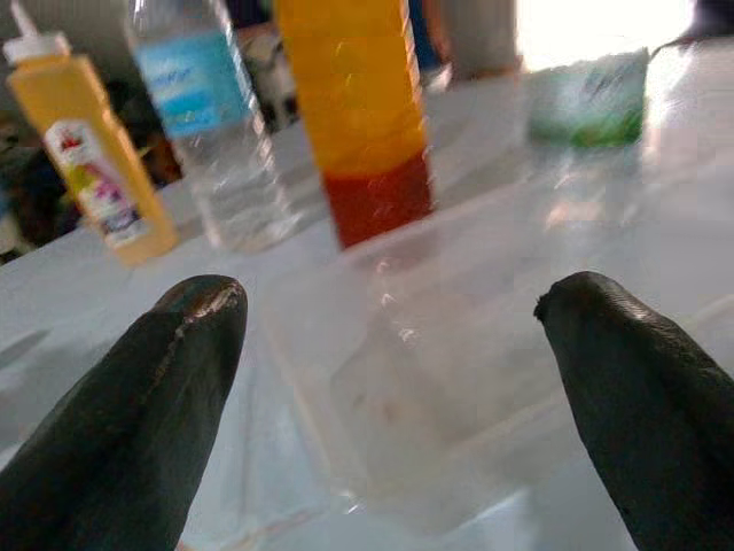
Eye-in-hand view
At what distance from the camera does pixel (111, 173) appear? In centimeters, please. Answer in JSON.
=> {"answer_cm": 33.8}
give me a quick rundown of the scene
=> A gripper is reaching over a pale tabletop towards a translucent plastic container. Behind it are a squeeze bottle, a clear bottle with a label, a two-tone bottle and a tub with green on it. The background is blurry, with a bright light at the top right.
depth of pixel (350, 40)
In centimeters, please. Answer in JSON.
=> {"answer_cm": 21.4}
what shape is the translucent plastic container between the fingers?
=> It's roughly rectangular with rounded corners.
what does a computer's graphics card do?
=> It processes and renders the images sent to the display.
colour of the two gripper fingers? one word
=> Black
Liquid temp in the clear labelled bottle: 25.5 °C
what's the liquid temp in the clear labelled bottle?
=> 25.5 °C
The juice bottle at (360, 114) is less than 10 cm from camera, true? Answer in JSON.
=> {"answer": false}
